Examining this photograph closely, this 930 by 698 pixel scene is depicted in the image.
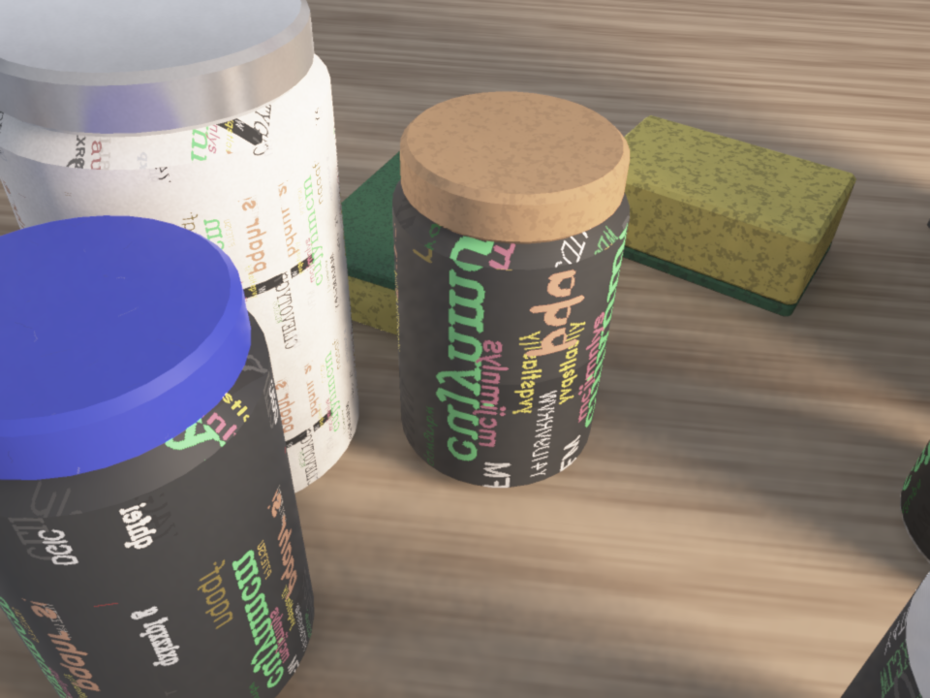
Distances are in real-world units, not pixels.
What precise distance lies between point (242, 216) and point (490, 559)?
13.3cm

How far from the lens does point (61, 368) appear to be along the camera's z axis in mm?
144

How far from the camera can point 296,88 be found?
0.673 feet

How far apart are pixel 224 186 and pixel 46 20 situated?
5.9cm

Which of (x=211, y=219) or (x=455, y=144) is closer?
(x=211, y=219)

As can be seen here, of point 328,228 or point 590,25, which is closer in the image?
point 328,228

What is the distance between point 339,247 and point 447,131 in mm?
47

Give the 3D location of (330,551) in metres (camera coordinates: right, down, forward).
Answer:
(-0.043, 0.065, 0.263)

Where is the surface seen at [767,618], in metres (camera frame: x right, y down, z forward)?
(0.092, 0.082, 0.249)

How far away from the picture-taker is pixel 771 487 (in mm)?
287

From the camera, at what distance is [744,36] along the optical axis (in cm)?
60.6

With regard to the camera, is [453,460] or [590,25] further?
[590,25]

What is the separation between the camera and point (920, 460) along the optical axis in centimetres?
26.8

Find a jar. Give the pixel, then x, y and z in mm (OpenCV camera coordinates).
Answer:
(506,281), at (11, -18, 219)

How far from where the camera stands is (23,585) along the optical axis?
16.0 centimetres

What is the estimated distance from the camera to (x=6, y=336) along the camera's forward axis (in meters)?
0.150

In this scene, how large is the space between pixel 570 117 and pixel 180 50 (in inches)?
4.32

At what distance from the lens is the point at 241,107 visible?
0.619 feet
